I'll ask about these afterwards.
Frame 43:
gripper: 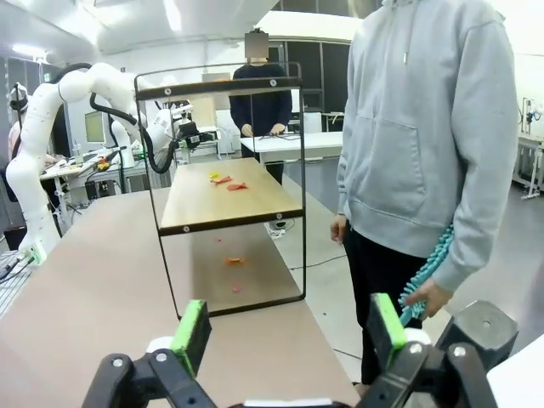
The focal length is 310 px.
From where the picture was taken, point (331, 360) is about 0.36 meters away.
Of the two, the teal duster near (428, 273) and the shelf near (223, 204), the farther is the teal duster.
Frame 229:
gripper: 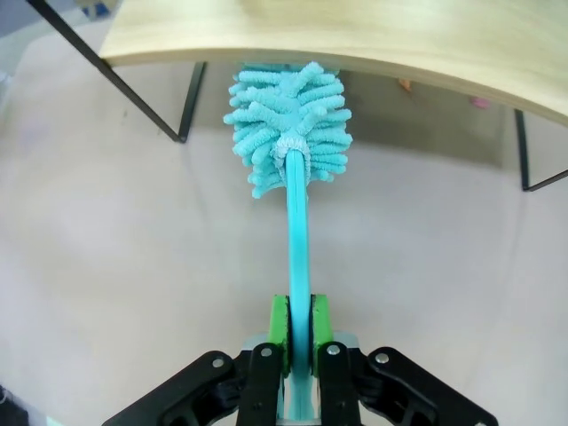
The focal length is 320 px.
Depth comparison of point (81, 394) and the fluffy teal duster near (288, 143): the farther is point (81, 394).
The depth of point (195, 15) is 0.18 meters.
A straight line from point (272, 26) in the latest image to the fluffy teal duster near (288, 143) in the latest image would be 0.08 meters long.
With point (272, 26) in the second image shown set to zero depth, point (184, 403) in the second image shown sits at -0.08 meters.
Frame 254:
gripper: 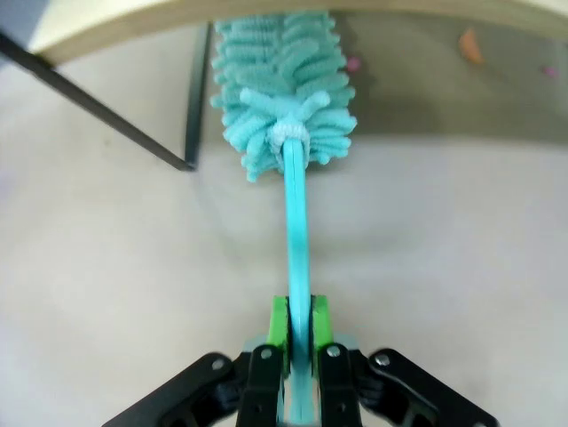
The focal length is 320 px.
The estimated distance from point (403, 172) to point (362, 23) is 0.14 meters.
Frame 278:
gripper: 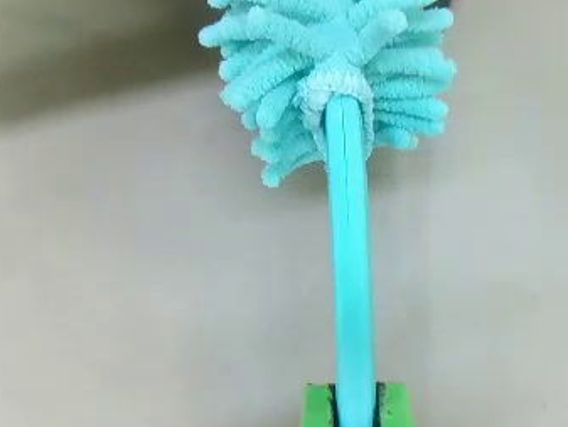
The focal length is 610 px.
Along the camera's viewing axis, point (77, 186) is 0.29 meters out.
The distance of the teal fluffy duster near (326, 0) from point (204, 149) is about 0.14 meters.
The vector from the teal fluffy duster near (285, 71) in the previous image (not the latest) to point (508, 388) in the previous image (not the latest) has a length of 0.28 meters.
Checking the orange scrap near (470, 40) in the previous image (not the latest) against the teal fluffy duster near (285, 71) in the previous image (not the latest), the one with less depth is the teal fluffy duster.
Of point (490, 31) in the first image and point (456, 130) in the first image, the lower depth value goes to point (490, 31) in the first image.
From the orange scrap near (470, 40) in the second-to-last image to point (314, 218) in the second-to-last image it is 0.22 meters.
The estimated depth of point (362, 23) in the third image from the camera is 0.24 meters.
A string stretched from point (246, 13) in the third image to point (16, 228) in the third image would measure 0.34 meters.
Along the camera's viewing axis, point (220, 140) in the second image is 0.33 meters out.
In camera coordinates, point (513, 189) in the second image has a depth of 0.30 meters.
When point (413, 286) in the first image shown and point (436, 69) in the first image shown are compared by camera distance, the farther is point (413, 286) in the first image shown.
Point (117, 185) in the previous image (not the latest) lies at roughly 0.25 meters from the camera.
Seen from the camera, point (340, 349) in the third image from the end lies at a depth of 0.10 meters.
